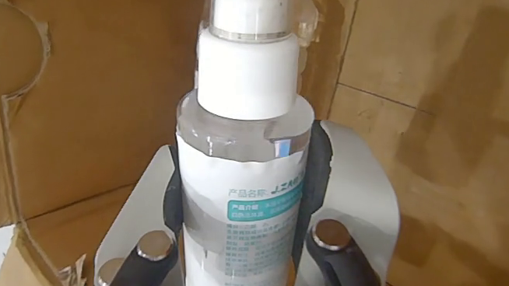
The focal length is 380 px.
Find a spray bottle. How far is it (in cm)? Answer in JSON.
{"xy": [245, 122], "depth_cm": 9.7}
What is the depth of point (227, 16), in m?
0.089
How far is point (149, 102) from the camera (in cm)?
27.0
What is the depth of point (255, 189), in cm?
10.0
